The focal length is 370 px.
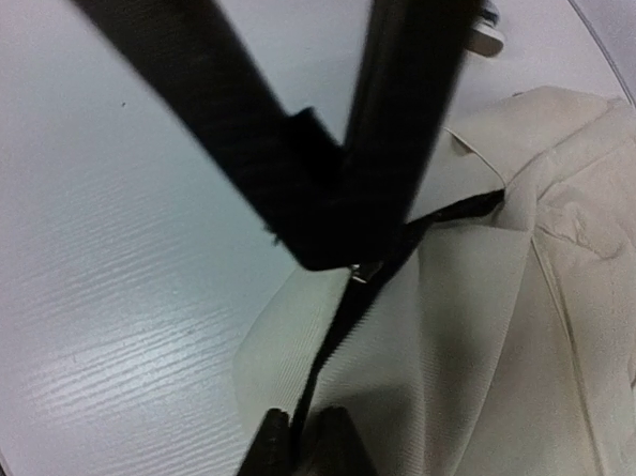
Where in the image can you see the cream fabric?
(490, 352)

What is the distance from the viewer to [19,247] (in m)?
0.197

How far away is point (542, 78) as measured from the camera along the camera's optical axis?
284 millimetres

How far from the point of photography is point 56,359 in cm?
19.0

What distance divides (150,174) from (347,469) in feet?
0.695

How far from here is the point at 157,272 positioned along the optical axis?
0.211 meters

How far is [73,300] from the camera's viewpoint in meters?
0.199

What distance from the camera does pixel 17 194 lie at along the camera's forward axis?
20.1 cm

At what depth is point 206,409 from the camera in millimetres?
202

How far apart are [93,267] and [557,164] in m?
0.286

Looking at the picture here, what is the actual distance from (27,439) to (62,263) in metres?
0.133

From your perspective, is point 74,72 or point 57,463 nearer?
point 57,463

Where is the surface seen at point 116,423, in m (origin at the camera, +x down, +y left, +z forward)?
(0.118, 0.128, 0.191)

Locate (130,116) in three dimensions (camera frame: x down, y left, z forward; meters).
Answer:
(-0.084, 0.129, 0.223)

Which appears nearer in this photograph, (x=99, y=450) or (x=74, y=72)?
(x=99, y=450)

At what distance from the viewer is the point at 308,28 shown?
253mm

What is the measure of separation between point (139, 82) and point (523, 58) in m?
0.332
